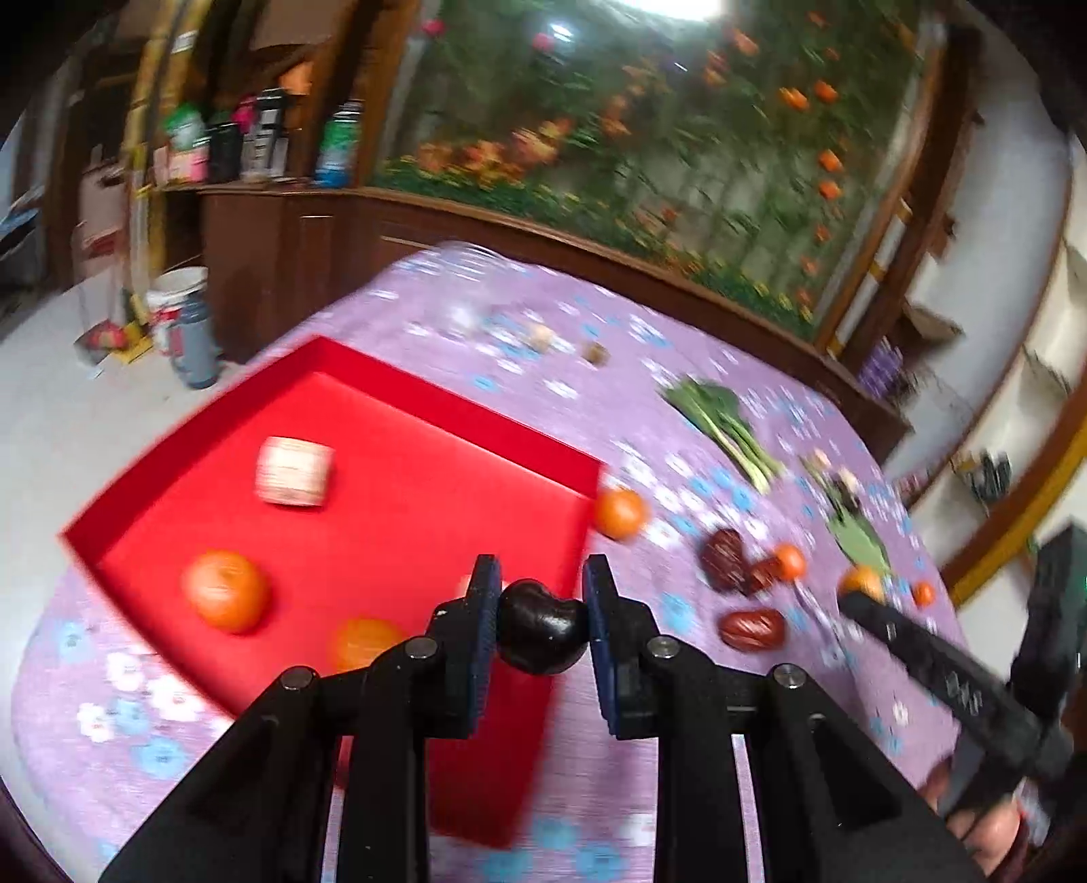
the red tray located at x=435, y=479 distance from lens: 25.5 cm
the small orange located at x=620, y=510 grip opening: 3.6 cm
